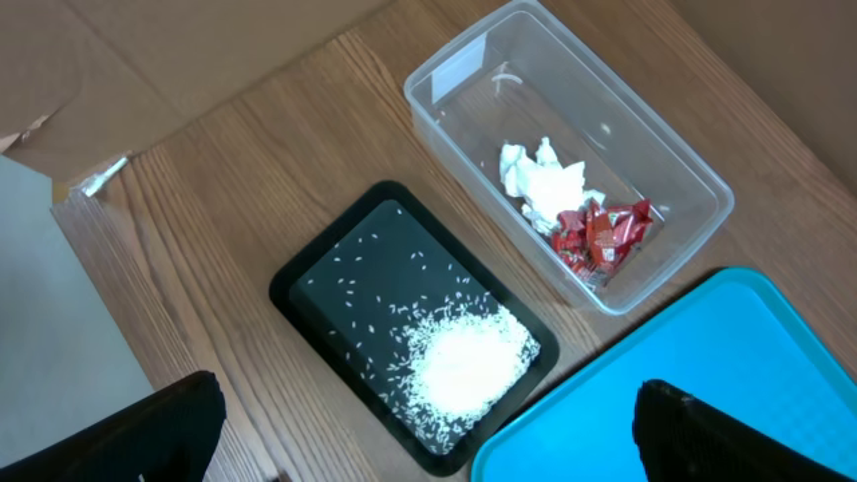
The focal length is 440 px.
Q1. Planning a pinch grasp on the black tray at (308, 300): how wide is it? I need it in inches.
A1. About 7.7 inches across.

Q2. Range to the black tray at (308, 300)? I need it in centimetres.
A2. The depth is 48.6 centimetres.

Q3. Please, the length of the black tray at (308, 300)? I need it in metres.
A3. It measures roughly 0.288 metres.

